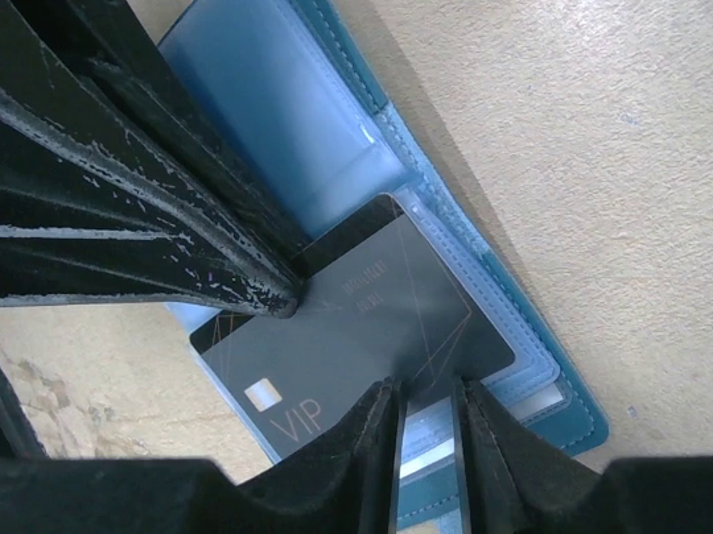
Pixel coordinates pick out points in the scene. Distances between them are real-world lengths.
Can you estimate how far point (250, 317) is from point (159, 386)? 6.9 centimeters
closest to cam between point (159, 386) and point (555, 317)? point (555, 317)
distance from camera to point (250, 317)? 16.8 centimeters
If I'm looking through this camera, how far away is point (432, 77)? 14.4 centimeters
